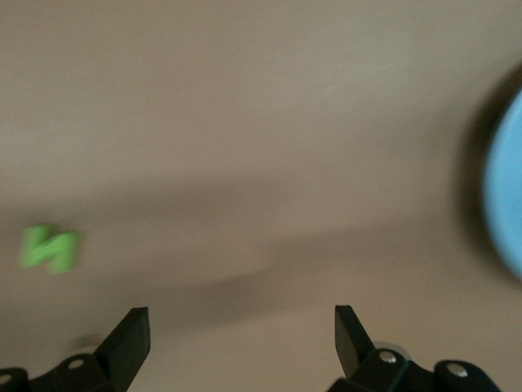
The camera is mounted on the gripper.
Can you confirm the blue plate @ 502,175 lies to the right of the end effector?
Options: Yes | No
=> Yes
Please report the distance between the lens and the green letter @ 59,249.
Options: 22.8 cm | 35.8 cm | 56.3 cm | 88.4 cm
=> 22.8 cm
what in-plane offset gets the end effector aligned with the green letter @ 59,249 in the wrist cam view
Options: right by 13.7 cm / up by 1.4 cm | left by 13.7 cm / up by 1.4 cm
=> left by 13.7 cm / up by 1.4 cm
Guess how far the blue plate @ 502,175 is from the lens.
Options: 90.3 cm | 45.8 cm | 11.8 cm | 23.2 cm
=> 23.2 cm
In the gripper's own coordinates, how far up or down is the blue plate @ 502,175 from its approach axis?
Options: up by 6.8 cm | down by 6.8 cm
=> up by 6.8 cm
